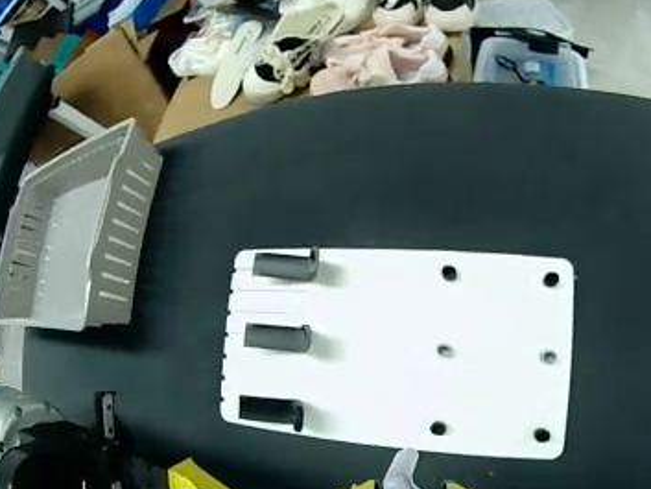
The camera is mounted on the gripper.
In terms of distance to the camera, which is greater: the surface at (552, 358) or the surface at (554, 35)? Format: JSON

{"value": "surface at (554, 35)"}

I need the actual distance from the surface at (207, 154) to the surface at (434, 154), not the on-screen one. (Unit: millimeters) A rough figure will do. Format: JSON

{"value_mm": 264}

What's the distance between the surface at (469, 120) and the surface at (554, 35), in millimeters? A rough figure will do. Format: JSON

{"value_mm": 1170}

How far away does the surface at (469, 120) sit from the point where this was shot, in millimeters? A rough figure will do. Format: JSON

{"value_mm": 341}

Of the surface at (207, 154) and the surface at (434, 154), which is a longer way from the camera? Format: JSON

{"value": "surface at (207, 154)"}

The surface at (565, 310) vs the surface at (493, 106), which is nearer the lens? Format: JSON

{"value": "surface at (565, 310)"}

